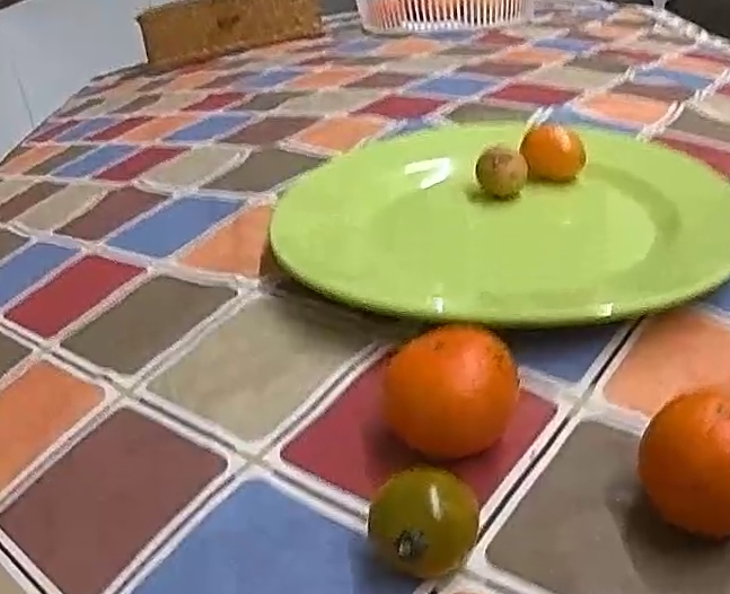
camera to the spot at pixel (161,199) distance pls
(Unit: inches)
17.4 inches.

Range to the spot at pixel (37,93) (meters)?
1.871 meters.

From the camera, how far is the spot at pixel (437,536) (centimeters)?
15.5 centimeters.

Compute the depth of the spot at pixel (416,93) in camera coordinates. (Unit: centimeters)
57.8 centimeters.

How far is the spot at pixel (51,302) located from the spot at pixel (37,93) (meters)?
1.841 meters.

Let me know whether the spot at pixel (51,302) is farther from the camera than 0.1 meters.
Yes.

